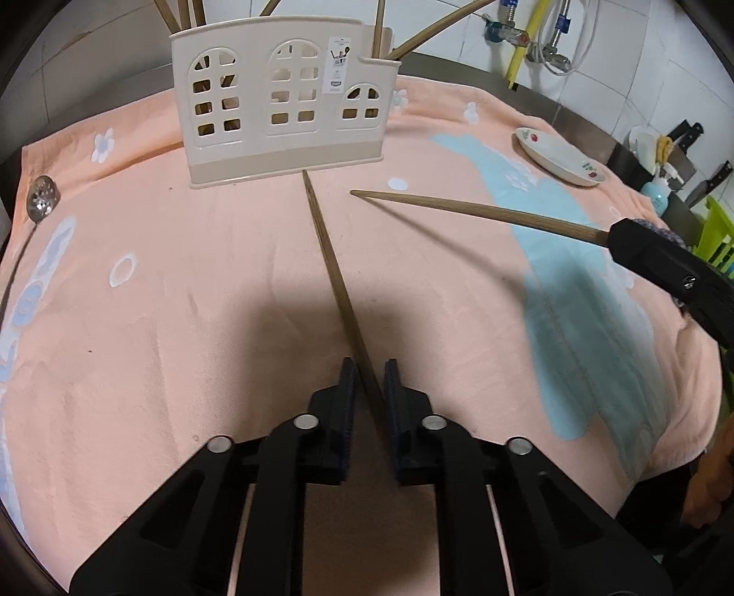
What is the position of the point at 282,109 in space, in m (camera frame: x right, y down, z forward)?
(-0.069, -0.148, 0.181)

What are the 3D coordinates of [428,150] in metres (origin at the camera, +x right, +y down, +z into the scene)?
(0.070, -0.176, 0.305)

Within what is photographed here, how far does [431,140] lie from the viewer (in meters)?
0.331

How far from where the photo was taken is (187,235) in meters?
0.166

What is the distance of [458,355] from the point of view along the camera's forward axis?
0.140 m

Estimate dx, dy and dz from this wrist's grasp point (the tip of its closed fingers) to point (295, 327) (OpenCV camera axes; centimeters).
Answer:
(-3.7, -1.9, 0.6)

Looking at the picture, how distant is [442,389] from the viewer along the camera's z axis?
0.127 meters

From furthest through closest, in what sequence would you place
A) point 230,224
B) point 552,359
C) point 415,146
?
point 415,146, point 230,224, point 552,359

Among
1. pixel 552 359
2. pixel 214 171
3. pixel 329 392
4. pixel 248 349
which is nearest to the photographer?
pixel 329 392

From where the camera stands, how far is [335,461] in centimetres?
6.6

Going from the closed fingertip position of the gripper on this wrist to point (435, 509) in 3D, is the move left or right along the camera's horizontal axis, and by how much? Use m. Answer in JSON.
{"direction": "right", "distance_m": 0.028}

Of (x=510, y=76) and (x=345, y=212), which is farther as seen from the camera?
(x=510, y=76)

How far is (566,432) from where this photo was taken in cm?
11.7

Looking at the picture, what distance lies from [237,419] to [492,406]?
0.393 feet

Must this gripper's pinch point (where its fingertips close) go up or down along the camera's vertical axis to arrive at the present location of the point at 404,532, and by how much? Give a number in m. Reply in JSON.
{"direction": "down", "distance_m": 0.061}

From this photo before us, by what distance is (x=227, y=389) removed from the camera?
0.111m

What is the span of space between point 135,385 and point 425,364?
0.149 m

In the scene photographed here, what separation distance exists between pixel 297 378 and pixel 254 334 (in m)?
0.032

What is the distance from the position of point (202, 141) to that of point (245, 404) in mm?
202

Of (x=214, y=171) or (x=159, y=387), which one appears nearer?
(x=159, y=387)

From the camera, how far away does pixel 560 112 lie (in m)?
0.433

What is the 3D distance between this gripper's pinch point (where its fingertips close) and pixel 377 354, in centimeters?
0.9

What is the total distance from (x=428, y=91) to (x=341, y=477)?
463 millimetres

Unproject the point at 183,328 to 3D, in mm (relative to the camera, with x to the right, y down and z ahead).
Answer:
(-98, 17, 125)

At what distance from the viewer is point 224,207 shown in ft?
0.617

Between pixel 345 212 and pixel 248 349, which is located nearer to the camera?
pixel 248 349
